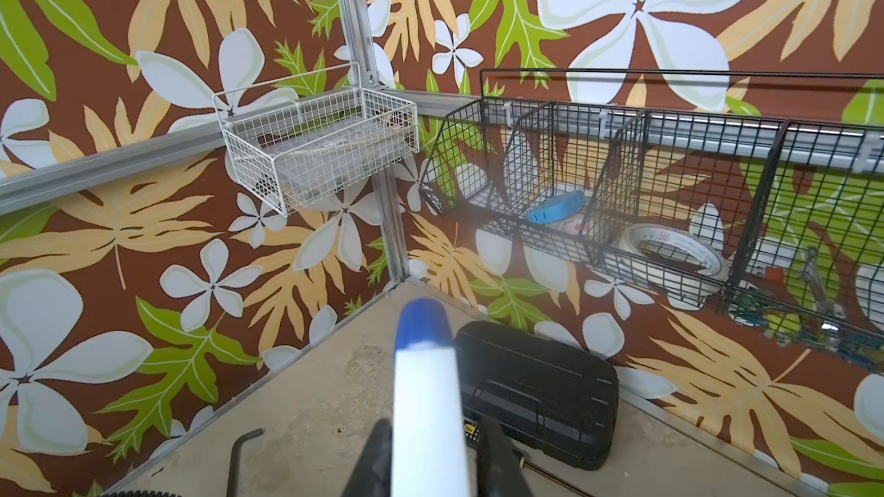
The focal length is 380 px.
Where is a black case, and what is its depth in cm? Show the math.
Location: (537, 384)
Endpoints: (518, 440), (549, 340)
Size in the image = √((549 − 518)² + (440 − 340)²) = 105 px
True size ≈ 14.3 cm
Distance = focal length × true size / size in the image = 380 × 14.3 / 105 = 51.8 cm
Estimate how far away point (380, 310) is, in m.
0.802
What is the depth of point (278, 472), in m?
0.538
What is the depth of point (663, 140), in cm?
39.7
